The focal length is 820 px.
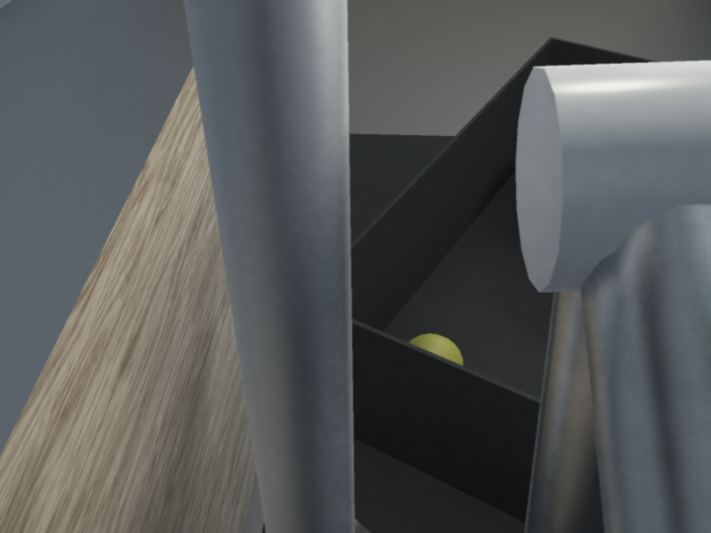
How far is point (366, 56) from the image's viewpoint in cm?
288.1

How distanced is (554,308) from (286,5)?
216mm

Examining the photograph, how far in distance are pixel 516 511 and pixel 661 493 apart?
19.53 inches

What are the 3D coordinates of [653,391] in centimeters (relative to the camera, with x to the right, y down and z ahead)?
(10.8, 4.5, 29.9)

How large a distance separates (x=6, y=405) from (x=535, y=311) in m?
1.260

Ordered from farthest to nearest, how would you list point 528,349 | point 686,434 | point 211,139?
point 528,349 > point 211,139 > point 686,434

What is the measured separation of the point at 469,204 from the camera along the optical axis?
1.058 metres

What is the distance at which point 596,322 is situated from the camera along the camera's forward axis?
330mm

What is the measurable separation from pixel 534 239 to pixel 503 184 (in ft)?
2.613

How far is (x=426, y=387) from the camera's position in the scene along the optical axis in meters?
0.724

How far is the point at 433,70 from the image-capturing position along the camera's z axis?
2789mm

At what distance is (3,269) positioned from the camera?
208.6 centimetres

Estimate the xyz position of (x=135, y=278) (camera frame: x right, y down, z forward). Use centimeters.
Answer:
(-24.3, 1.3, 91.1)

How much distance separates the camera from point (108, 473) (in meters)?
0.854

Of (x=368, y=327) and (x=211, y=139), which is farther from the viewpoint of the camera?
(x=368, y=327)

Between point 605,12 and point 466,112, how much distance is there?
2.952 feet

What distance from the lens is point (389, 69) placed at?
9.198ft

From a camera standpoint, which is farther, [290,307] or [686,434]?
[290,307]

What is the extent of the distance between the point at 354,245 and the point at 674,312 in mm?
517

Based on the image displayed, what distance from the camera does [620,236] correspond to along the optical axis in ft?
1.060

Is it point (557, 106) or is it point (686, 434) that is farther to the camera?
point (557, 106)

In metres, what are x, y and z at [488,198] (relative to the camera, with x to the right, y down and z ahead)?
(0.180, -0.092, 1.115)

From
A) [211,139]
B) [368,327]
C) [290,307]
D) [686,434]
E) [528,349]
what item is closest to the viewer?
[686,434]
